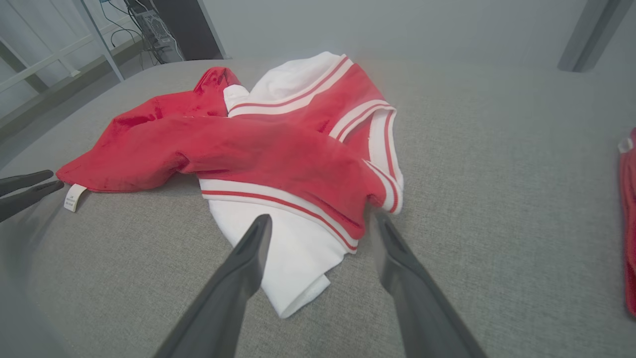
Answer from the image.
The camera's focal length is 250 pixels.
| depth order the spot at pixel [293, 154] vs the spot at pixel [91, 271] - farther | the spot at pixel [91, 271] |
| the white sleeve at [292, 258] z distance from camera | 0.167 meters |
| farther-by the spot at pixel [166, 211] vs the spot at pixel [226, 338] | 0.174 meters |
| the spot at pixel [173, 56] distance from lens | 1.178 meters |
